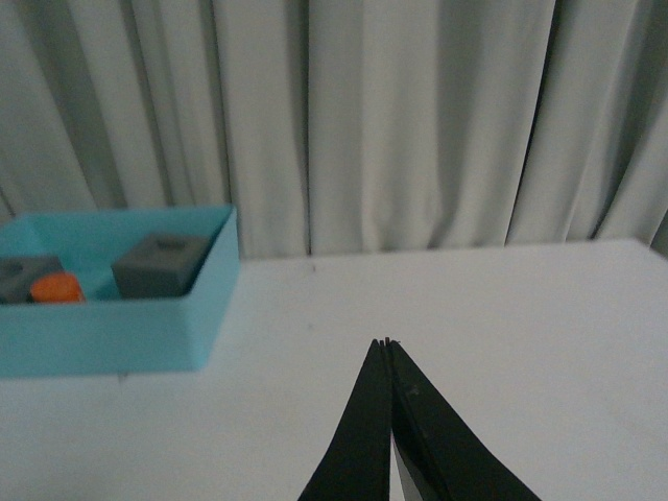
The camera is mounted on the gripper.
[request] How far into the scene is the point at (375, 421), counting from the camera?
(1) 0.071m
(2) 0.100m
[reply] (1) 0.071m
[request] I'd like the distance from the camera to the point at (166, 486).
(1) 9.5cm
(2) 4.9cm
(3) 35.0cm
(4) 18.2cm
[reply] (3) 35.0cm
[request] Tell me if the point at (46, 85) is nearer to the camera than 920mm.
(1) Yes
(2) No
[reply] (1) Yes
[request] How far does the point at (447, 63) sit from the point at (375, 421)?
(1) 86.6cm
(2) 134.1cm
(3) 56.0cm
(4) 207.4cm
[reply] (3) 56.0cm
